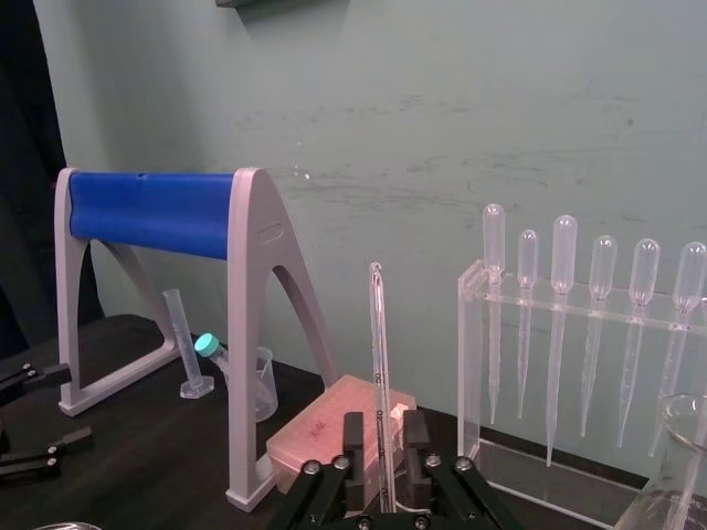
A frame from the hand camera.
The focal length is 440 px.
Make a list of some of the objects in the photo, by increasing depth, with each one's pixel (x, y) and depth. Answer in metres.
clear plastic pipette: [685, 255], 0.251 m
clear plastic pipette: [646, 252], 0.259 m
clear plastic pipette: [604, 248], 0.271 m
clear plastic pipette: [566, 226], 0.279 m
clear plastic pipette: [493, 214], 0.296 m
clear plastic pipette: [528, 243], 0.297 m
clear acrylic rack: [587, 497], 0.341 m
pink plastic box: [316, 433], 0.372 m
plastic graduated cylinder: [208, 346], 0.423 m
tube with teal cap: [208, 346], 0.423 m
clear plastic beaker: [266, 400], 0.474 m

